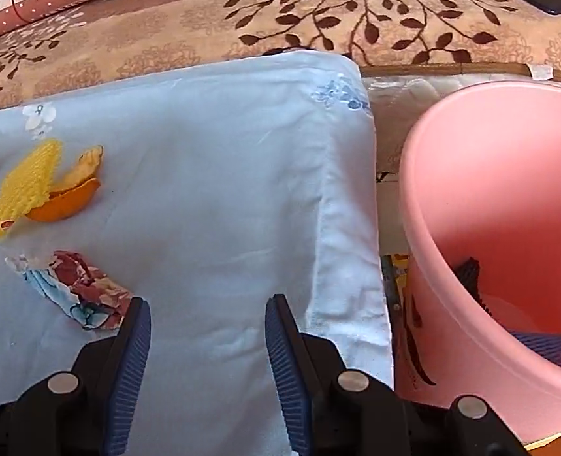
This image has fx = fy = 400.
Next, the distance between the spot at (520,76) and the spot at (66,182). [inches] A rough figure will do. about 18in
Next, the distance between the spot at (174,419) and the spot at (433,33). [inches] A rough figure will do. about 16in
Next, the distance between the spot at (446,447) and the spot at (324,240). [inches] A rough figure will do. about 6in
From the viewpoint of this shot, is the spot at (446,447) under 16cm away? yes
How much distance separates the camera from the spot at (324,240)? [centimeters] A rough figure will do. about 20cm
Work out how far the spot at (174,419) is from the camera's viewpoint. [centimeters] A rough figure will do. about 16cm
